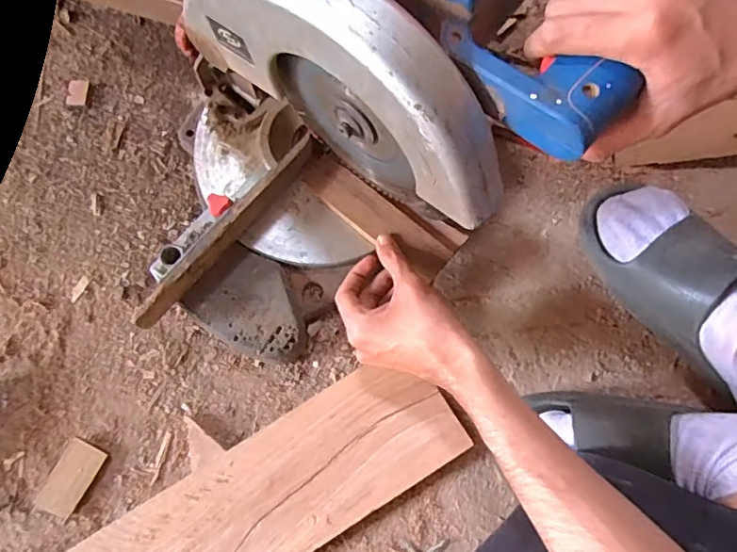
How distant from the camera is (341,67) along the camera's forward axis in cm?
30.1

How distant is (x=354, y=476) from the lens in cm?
45.8

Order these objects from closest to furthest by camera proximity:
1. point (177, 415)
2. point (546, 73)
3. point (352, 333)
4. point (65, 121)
1. point (546, 73)
2. point (352, 333)
3. point (177, 415)
4. point (65, 121)

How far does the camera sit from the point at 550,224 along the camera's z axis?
0.528 meters

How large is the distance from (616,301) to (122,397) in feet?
1.555

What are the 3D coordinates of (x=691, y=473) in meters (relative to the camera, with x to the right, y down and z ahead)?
(0.231, 0.141, 0.379)

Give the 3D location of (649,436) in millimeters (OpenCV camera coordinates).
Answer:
(221, 126, 417)

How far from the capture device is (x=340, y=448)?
463 millimetres

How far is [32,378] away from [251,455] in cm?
21.7

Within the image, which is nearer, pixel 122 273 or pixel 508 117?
pixel 508 117

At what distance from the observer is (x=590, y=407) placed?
17.73 inches

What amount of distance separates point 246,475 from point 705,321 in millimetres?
411

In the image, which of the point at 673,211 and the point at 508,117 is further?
the point at 673,211

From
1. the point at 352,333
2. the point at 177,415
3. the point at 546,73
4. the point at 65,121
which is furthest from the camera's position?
the point at 65,121

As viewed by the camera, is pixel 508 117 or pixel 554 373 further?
pixel 554 373

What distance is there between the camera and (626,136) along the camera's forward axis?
1.017 ft

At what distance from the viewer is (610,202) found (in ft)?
1.617

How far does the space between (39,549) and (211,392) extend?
19.3cm

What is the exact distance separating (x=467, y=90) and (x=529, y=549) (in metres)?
0.309

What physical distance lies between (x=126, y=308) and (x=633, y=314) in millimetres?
483

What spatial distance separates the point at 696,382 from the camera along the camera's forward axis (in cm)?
49.2

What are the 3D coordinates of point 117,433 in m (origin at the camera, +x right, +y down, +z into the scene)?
(-0.228, 0.143, 0.480)

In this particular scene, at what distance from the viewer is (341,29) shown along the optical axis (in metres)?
0.278
